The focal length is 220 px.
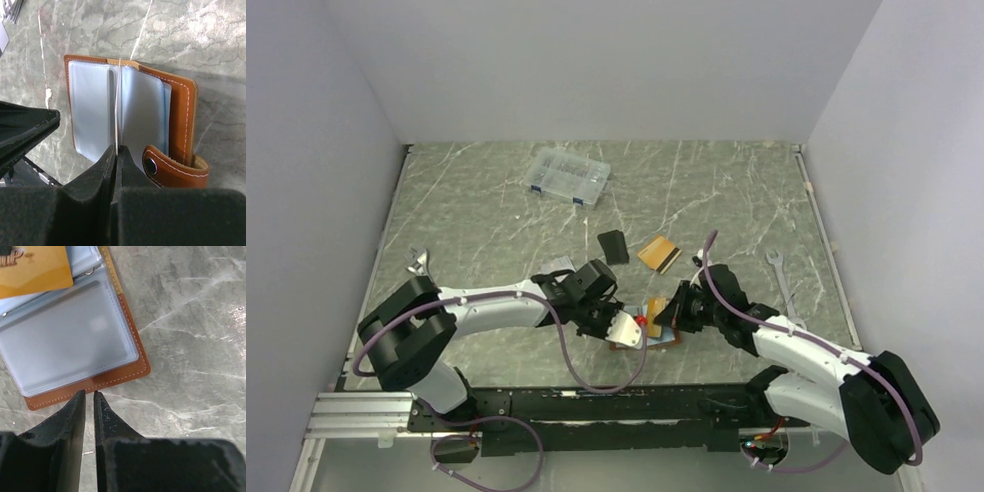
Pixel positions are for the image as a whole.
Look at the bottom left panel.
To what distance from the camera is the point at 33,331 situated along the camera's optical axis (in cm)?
15.2

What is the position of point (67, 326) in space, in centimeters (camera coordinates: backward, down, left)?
(-14.8, -2.9, 3.8)

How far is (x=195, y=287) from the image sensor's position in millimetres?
143

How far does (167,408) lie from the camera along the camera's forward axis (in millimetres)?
167

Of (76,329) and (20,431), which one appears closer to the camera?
(76,329)

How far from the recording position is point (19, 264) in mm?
121

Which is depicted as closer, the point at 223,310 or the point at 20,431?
the point at 223,310

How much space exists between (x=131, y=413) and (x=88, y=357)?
55 millimetres

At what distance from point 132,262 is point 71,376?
0.285ft

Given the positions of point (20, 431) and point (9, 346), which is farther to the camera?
point (20, 431)

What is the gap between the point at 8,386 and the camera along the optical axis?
0.591 feet

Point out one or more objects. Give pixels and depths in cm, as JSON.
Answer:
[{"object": "card holder", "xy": [102, 381], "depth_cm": 16.0}]

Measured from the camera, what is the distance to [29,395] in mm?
167

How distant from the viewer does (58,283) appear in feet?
0.446

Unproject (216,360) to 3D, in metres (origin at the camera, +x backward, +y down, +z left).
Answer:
(-0.153, -0.006, -0.061)

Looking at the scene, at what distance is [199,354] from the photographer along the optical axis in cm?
15.3

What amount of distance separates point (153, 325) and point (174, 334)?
0.050 feet

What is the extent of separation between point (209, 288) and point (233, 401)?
7.7cm
